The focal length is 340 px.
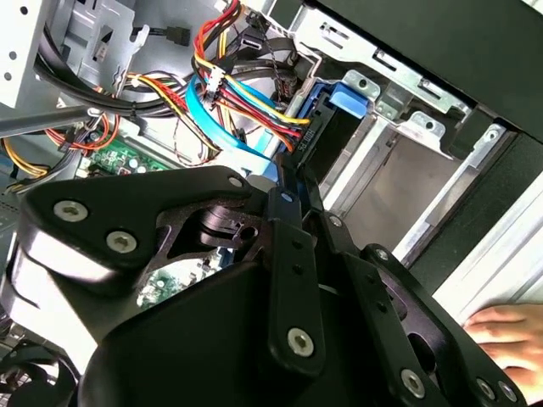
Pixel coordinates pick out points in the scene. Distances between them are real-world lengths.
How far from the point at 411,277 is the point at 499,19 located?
0.101 m

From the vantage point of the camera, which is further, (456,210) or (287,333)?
(456,210)

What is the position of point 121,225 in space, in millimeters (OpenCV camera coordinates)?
(-32, 5, 73)

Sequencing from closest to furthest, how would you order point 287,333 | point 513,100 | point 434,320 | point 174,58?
point 287,333 < point 434,320 < point 513,100 < point 174,58

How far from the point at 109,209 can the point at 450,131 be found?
0.140 meters

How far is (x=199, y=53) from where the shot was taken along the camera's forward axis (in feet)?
0.506

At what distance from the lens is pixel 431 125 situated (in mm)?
151

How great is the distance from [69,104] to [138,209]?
0.240 m

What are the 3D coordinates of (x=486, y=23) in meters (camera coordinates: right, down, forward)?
(0.080, -0.067, 0.123)

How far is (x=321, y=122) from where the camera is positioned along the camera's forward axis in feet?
0.497

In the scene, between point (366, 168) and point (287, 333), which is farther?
point (366, 168)

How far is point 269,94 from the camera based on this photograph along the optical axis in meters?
0.298

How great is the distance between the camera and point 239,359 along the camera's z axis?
0.064m

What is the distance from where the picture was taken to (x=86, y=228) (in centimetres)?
6.7

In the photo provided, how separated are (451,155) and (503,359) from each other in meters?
0.285

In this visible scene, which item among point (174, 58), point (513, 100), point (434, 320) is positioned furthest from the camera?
point (174, 58)

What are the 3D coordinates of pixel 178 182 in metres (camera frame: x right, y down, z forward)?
(-0.026, -0.006, 0.096)

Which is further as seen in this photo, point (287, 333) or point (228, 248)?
point (228, 248)

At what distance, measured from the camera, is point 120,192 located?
3.21 inches

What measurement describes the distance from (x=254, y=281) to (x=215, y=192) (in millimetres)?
31

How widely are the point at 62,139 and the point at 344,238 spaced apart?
256 millimetres

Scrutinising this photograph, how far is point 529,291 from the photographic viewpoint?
354 mm

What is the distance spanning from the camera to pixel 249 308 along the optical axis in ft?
0.252
